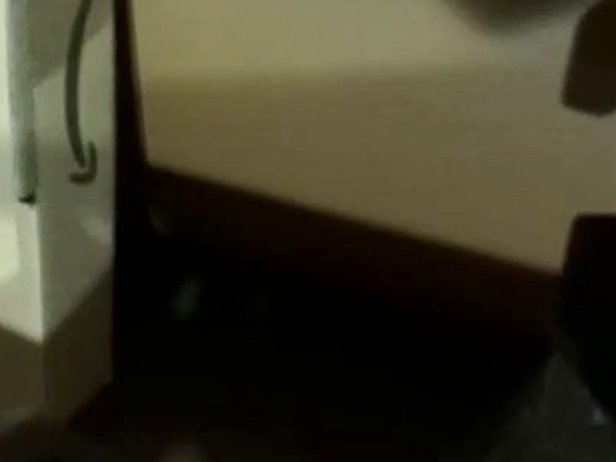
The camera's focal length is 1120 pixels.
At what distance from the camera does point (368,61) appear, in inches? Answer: 9.1 inches
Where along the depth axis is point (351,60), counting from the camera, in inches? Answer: 9.1 inches
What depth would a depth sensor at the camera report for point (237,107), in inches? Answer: 9.7 inches
